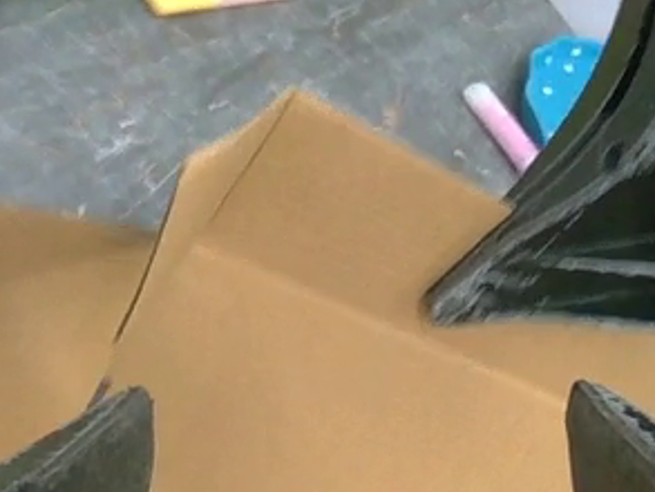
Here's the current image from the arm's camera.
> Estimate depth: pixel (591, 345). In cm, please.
29.3 cm
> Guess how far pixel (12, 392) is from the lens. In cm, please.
27.1 cm
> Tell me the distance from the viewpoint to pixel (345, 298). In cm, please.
27.9 cm
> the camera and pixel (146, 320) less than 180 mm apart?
no
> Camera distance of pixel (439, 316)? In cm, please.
27.5 cm
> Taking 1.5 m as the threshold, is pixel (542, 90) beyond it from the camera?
no
